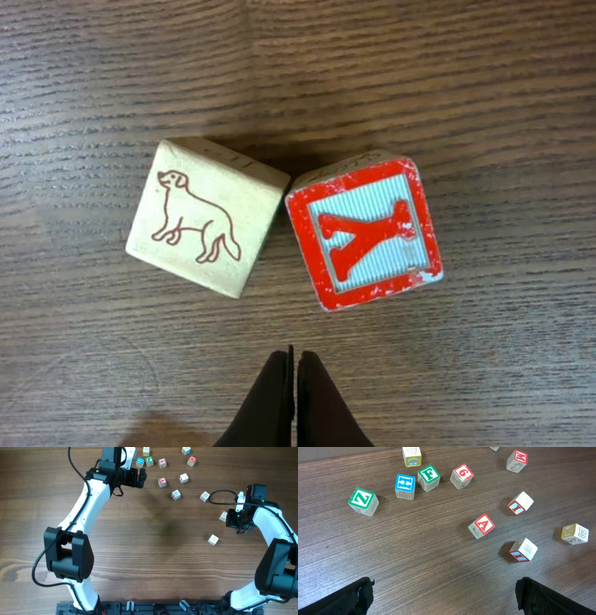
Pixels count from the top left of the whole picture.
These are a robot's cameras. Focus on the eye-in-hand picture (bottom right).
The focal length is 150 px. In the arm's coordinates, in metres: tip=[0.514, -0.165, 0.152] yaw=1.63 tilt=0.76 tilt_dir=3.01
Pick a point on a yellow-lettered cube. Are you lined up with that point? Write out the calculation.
Yellow-lettered cube: at (575, 534)
Spot straight below the gripper: (429, 579)
Offset right in the image ≈ 0.279 m
Offset up in the image ≈ 0.086 m
Image right, in the arm's axes = (cos(yaw), sin(yaw)) = (cos(1.63), sin(1.63)) = (-0.059, 0.998)
Image up, in the arm's axes = (-sin(yaw), cos(yaw)) = (-0.998, -0.059)
Move = offset right · image right + offset up · image up = 0.279 · (-0.059, 0.998) + 0.086 · (-0.998, -0.059) = (-0.102, 0.273) m
New position = tip + move = (0.514, -0.165) + (-0.102, 0.273) = (0.412, 0.108) m
Distance to move = √((-0.102)² + 0.273²) = 0.291 m
Lined up (within 0.02 m)? 0.291 ≥ 0.02, so no
